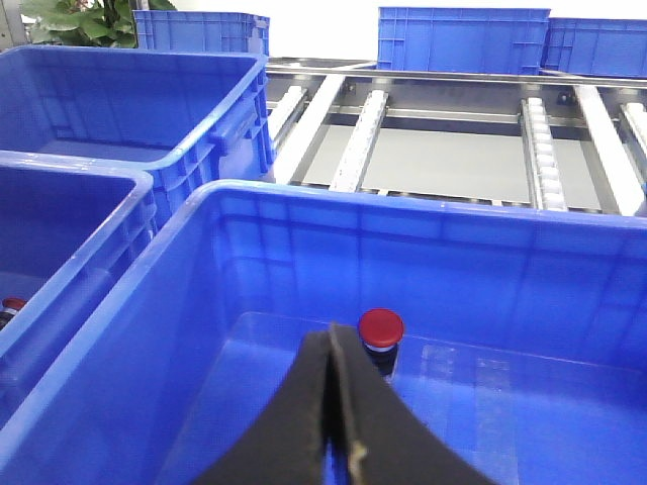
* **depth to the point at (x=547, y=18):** 126.8 cm
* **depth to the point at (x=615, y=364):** 45.6 cm
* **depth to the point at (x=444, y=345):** 48.8 cm
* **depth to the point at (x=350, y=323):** 51.0 cm
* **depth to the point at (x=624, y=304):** 41.4 cm
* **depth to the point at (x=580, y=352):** 45.7 cm
